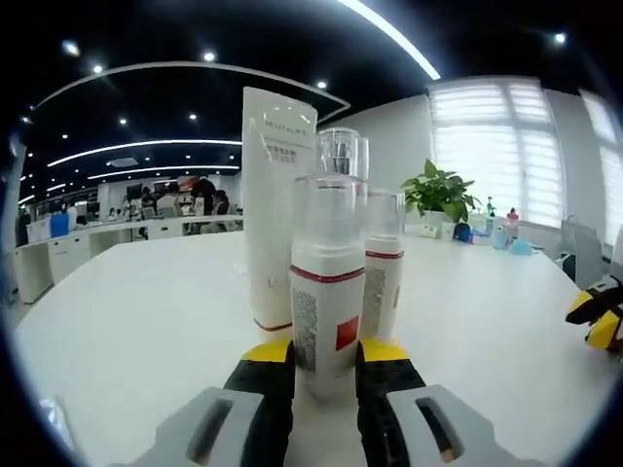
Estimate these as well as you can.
In camera coordinates, the small bottle at (328, 292) has a depth of 3.2 in.
By my estimate, the potted plant at (440, 192) is 31.0 in from the camera.
The camera is separated from the tall white tube at (274, 214) by 4.2 in.
Measured from the camera, point (440, 265) is 15.1 in away.
From the tall white tube at (274, 214) to the potted plant at (440, 192) it is 35.8 in.
By my estimate, point (464, 178) is 67.6 in from the camera.
